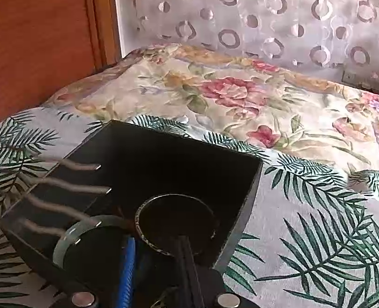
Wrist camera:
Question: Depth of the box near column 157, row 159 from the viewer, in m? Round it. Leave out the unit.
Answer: 0.22

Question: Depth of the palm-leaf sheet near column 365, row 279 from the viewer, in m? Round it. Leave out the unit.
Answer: 0.17

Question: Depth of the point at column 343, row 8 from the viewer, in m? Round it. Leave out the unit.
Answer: 1.46

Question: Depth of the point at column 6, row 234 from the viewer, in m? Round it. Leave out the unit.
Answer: 0.14

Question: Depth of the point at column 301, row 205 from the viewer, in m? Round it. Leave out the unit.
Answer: 0.23

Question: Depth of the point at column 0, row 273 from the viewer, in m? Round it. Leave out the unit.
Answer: 0.17

